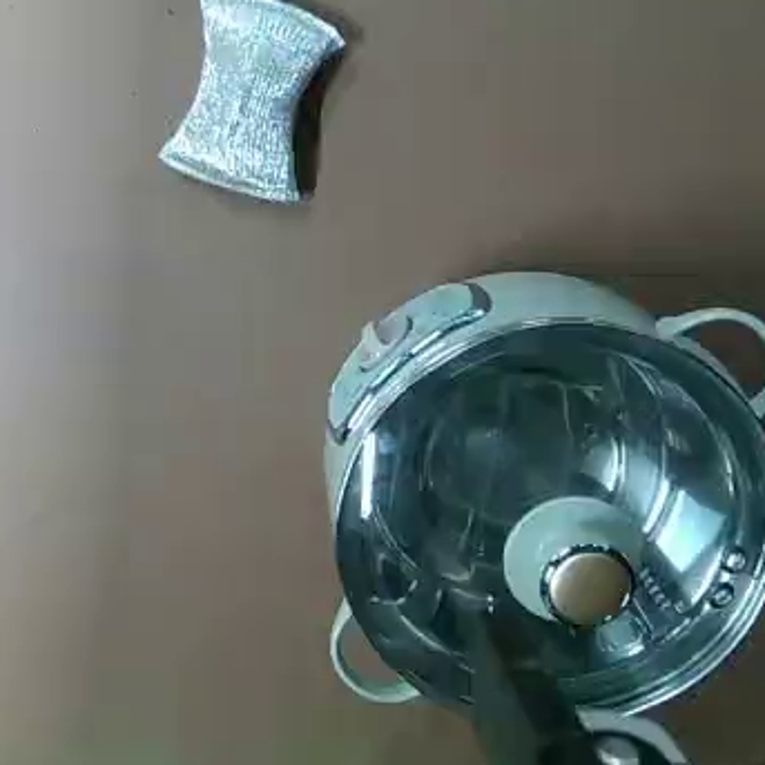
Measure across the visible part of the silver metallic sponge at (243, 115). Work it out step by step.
Real size ≈ 11.8 cm
Edge pixels: (223, 186), (276, 1)
Size in the image = sqrt((276 - 223)^2 + (186 - 1)^2) = 192 px
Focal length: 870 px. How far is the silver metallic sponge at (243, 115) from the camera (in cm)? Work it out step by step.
Distance from the camera = focal length * real size / size in the image = 870 * 11.8 / 192 = 53.5 cm
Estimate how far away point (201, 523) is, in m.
0.620
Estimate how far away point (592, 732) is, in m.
0.101
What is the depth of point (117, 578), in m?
0.634
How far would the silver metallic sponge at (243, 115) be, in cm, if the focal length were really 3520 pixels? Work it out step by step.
Distance from the camera = focal length * real size / size in the image = 3520 * 11.8 / 192 = 216.3 cm
